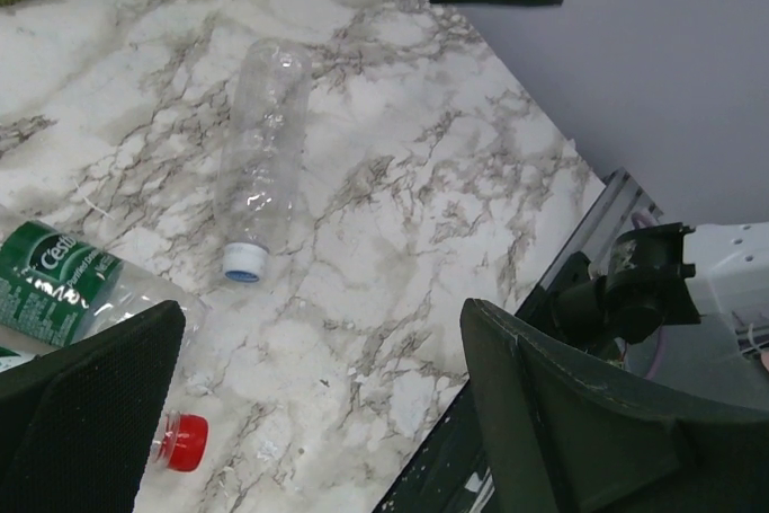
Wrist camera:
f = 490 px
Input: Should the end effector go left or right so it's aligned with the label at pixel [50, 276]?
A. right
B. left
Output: B.
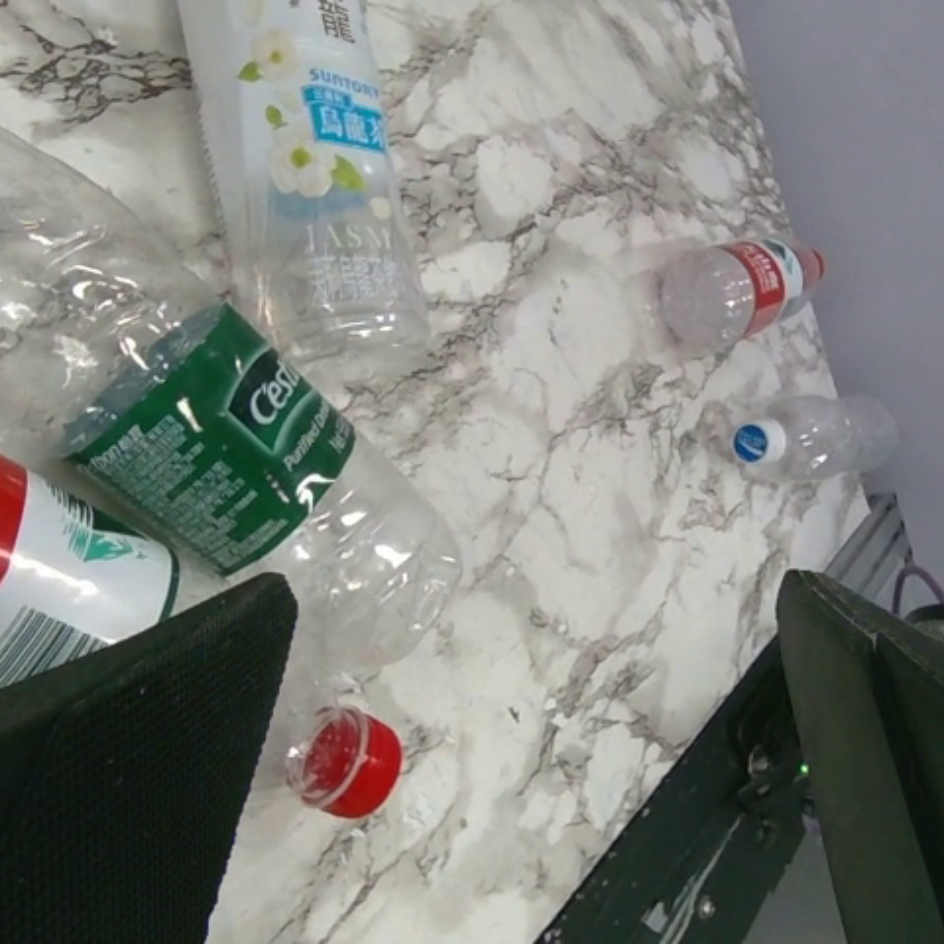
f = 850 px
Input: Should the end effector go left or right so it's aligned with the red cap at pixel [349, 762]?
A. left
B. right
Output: A.
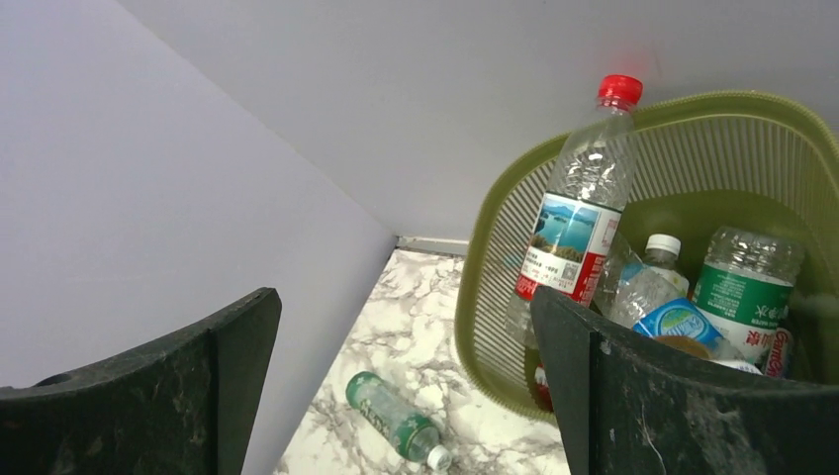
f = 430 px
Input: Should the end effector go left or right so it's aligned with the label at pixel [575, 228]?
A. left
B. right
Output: B.
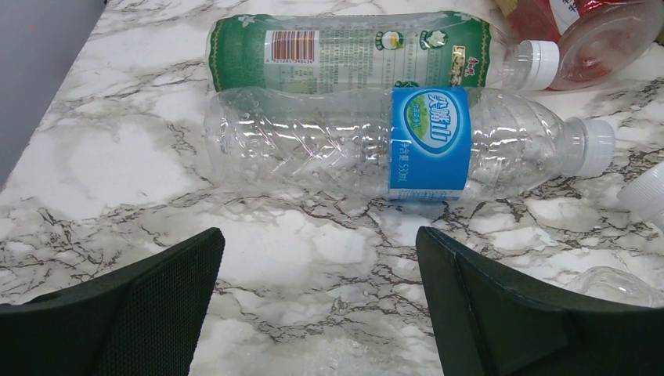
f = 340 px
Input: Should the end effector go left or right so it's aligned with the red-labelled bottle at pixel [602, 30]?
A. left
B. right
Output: B.
